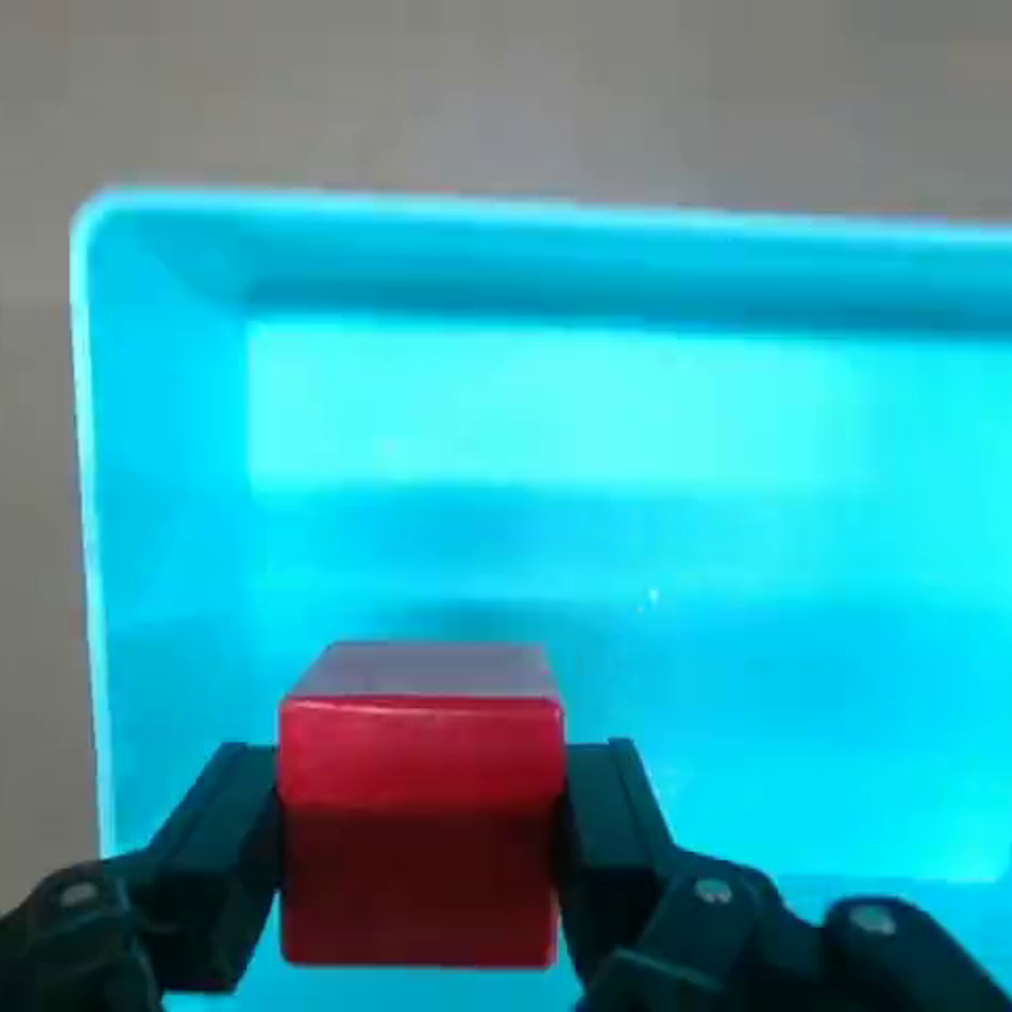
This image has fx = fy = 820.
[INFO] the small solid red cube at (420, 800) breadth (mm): 41
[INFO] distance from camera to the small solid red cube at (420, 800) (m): 0.123
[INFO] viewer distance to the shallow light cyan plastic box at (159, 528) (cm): 23.1
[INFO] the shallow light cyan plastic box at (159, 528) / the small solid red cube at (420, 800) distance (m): 0.141
